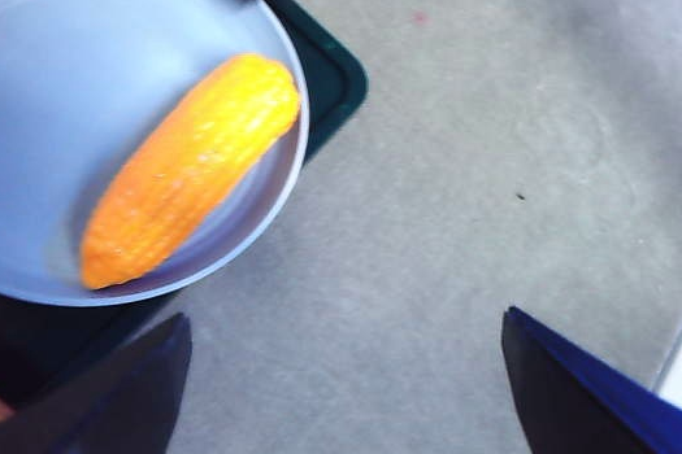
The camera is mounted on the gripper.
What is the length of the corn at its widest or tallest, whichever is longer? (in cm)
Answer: 13.9
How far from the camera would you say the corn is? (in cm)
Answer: 26.7
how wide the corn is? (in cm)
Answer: 4.5
